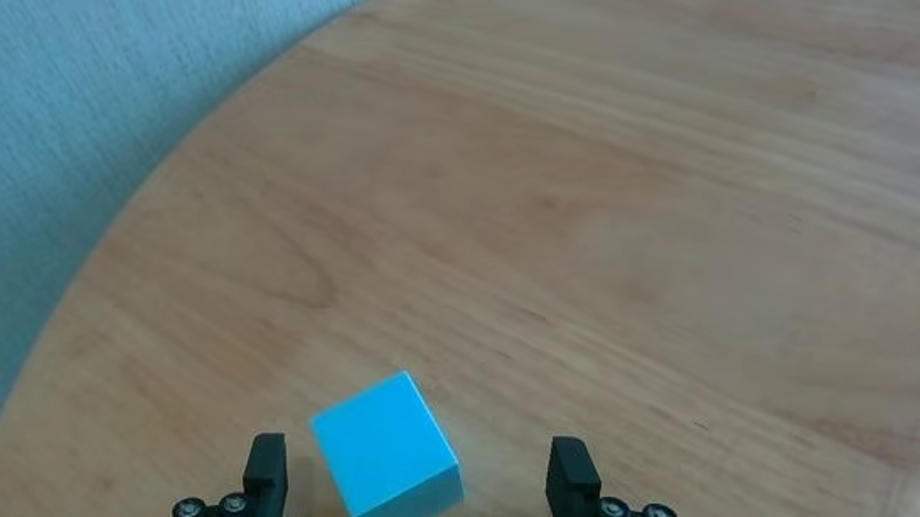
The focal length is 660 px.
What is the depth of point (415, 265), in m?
0.236
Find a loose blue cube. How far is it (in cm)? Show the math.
Pixel: (385, 455)
Endpoints: (336, 485), (442, 430)
Span in the image = √((442 - 336)² + (485 - 430)²) = 119 px
Physical span ≈ 3.0 cm
Distance = focal length × physical span / span in the image = 660 × 3.0 / 119 = 16.6 cm
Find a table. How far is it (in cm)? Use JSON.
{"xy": [652, 179], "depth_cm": 23.9}
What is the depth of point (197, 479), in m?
0.205
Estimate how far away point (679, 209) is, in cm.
22.9
